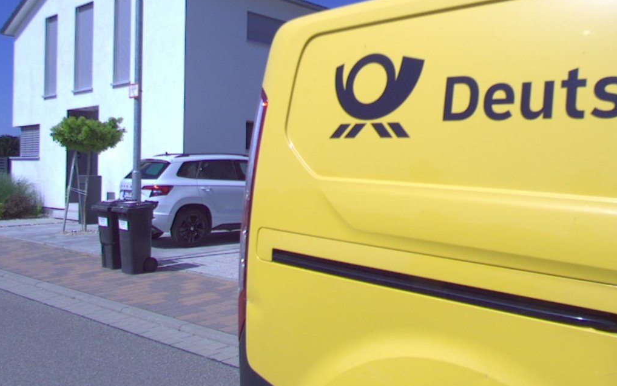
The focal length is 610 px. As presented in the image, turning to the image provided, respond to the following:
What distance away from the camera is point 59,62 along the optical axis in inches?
670

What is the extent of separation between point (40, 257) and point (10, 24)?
11728 millimetres

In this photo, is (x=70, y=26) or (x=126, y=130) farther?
(x=70, y=26)

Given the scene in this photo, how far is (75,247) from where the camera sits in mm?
10833

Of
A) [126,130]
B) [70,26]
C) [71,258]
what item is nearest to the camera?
[71,258]

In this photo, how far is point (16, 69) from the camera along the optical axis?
62.3ft

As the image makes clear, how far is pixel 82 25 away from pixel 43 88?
246 cm

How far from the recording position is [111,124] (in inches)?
590

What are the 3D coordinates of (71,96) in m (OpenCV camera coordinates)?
(-6.51, -2.60, 16.57)

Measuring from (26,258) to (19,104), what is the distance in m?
11.0

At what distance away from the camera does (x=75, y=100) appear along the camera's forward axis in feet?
53.8

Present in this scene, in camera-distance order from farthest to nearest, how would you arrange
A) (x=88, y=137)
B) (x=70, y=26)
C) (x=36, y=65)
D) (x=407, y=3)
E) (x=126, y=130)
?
(x=36, y=65) > (x=70, y=26) > (x=126, y=130) > (x=88, y=137) > (x=407, y=3)

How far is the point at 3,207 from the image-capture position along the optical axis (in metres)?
16.3

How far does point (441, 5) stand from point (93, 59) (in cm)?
1507

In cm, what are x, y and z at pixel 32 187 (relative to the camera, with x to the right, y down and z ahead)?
(-811, -19, 1790)

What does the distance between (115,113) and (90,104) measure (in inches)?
53.5

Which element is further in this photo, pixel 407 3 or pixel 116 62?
pixel 116 62

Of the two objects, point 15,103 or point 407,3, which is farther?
point 15,103

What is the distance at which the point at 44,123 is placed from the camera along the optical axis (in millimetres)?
17645

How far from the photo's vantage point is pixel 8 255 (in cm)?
997

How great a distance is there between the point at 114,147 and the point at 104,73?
3.10m

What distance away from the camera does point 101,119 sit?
1545 centimetres

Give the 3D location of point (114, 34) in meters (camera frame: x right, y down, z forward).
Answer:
(-4.86, -3.89, 15.08)
